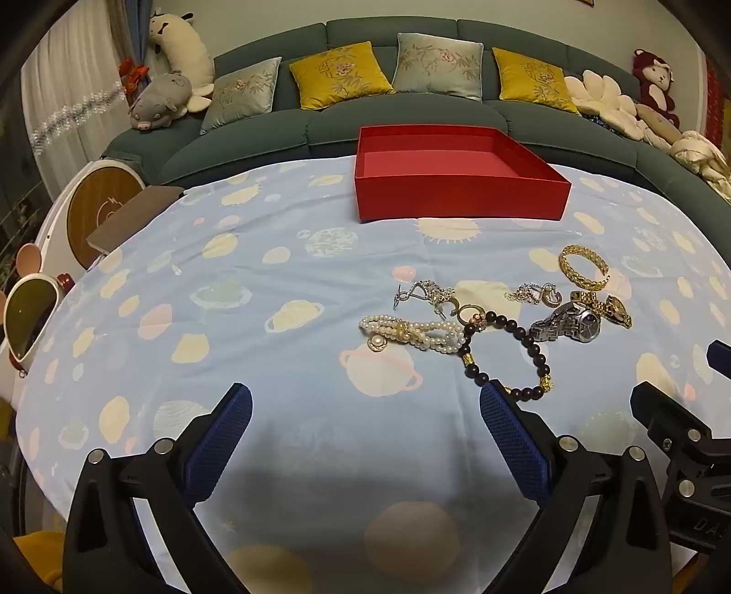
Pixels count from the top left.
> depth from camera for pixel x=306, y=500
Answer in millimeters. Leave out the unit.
121
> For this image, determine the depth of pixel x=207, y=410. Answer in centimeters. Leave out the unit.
15.8
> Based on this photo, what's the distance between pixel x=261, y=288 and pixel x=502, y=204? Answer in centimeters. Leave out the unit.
25.3
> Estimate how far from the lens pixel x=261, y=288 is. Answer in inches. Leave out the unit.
9.3
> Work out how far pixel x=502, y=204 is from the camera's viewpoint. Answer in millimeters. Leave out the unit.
259
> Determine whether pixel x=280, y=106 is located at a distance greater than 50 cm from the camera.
yes
